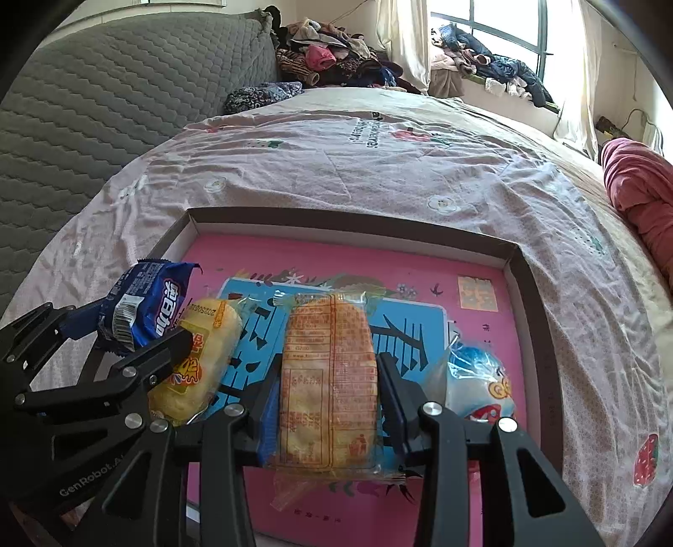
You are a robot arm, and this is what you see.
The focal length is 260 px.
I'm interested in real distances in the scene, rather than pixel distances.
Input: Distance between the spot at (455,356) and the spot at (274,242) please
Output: 170 millimeters
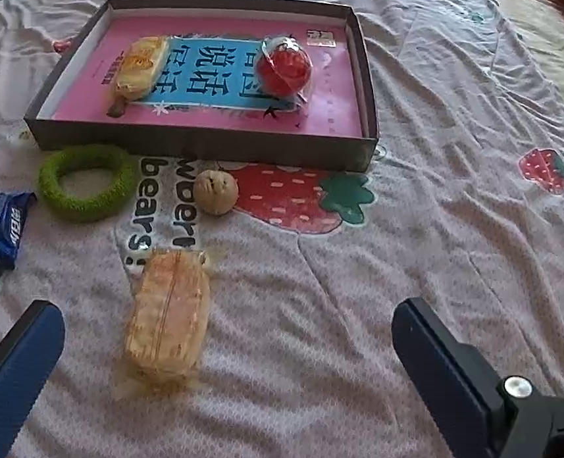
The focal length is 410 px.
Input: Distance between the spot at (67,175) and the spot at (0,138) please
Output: 103 millimeters
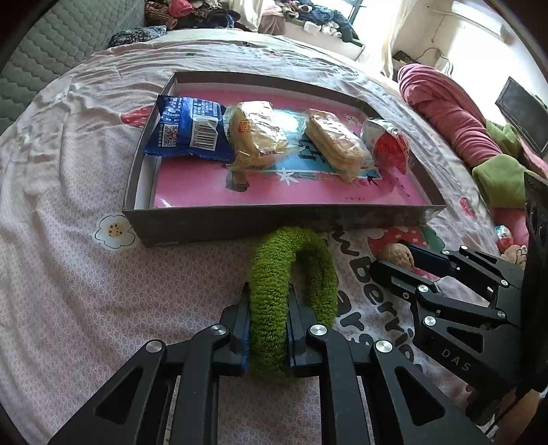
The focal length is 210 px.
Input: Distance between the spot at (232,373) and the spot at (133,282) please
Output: 79 millimeters
